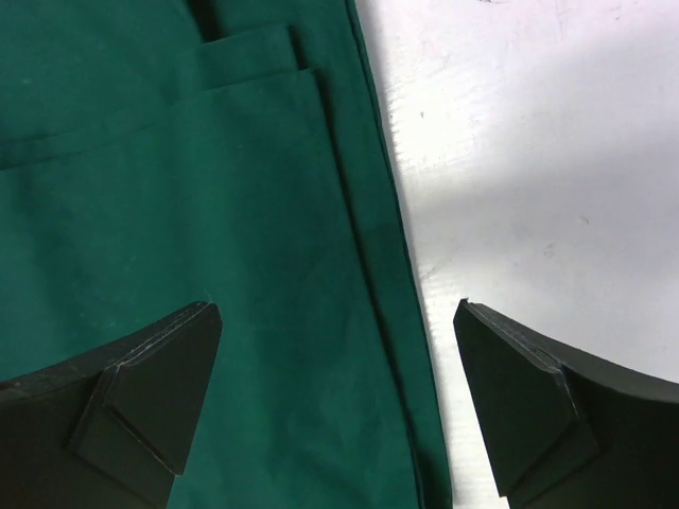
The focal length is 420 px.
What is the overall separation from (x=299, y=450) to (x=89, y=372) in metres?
0.18

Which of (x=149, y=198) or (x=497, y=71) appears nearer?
(x=497, y=71)

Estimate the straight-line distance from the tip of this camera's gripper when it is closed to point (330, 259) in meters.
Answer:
0.05

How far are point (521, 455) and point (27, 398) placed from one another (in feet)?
0.32

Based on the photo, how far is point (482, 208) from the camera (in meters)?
0.18

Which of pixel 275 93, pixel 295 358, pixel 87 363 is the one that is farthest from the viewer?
pixel 295 358

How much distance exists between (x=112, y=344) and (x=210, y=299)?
122mm

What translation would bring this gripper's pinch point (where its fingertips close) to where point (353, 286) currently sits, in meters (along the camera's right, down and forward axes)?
(0.011, -0.002, 0.053)

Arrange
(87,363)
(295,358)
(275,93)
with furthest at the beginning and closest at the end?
(295,358) > (275,93) > (87,363)

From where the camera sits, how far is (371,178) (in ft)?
0.61

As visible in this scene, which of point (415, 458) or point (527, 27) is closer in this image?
point (527, 27)

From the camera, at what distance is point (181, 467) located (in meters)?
0.11

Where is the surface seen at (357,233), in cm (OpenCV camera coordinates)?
(0.9, -0.9, 19.6)

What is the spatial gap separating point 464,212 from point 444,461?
12.9cm

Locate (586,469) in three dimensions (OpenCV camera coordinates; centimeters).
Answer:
(4.3, 3.7, 7.1)

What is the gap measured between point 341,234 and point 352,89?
0.211 feet

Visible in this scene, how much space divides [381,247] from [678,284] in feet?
0.39

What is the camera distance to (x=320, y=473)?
0.760 feet

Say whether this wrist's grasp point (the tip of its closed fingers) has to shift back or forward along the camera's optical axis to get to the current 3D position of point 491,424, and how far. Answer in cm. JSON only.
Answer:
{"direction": "back", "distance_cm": 3.6}

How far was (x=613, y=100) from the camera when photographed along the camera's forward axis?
0.503 ft

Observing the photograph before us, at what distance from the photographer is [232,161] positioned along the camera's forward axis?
19.5 centimetres

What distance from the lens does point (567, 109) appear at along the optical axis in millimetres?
159

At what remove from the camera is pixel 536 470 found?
0.09 m

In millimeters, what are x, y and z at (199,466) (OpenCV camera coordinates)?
(-86, 134, 259)

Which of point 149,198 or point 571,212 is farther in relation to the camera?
point 149,198

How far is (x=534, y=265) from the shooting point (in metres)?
0.18

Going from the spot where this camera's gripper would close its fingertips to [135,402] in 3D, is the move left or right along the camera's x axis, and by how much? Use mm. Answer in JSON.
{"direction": "left", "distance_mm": 40}
